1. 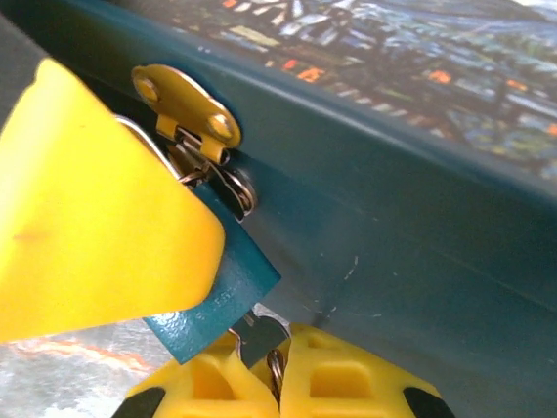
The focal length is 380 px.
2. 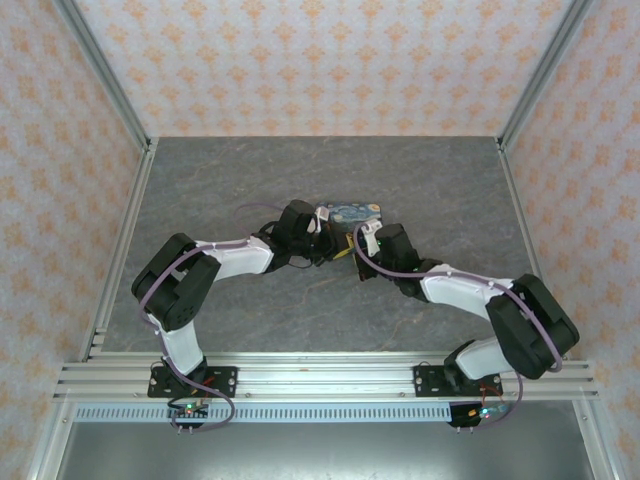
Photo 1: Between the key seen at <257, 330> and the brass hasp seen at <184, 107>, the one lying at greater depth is the key.
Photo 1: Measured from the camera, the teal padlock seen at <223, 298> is 7.2 centimeters away.
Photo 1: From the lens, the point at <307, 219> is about 7.5 centimeters away.
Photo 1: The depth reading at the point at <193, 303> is 6.7 centimeters.
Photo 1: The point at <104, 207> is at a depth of 5.1 centimeters.
